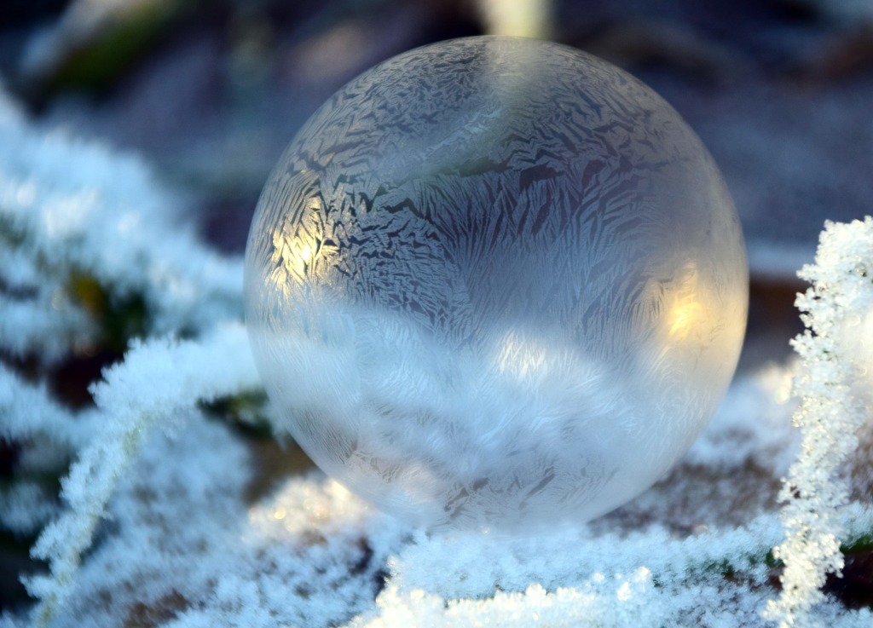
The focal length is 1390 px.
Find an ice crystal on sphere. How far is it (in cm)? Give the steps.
Pixel: (497, 285)
Edge pixels: (249, 267), (744, 302)
Size in pixels = √((744 − 249)² + (302 − 267)²) = 496 px
Real size ≈ 4.5 cm
Distance from the camera = focal length × real size / size in pixels = 1390 × 4.5 / 496 = 12.6 cm
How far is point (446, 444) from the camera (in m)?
0.126
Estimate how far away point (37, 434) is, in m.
0.152
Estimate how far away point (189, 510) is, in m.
0.153
